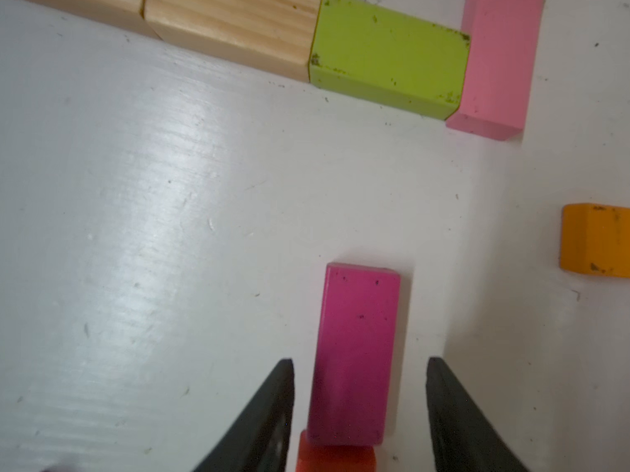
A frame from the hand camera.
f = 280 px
Edge to edge, how wide is the magenta block near column 354, row 319?
a. 0.049 m
b. 0.029 m
Answer: b. 0.029 m
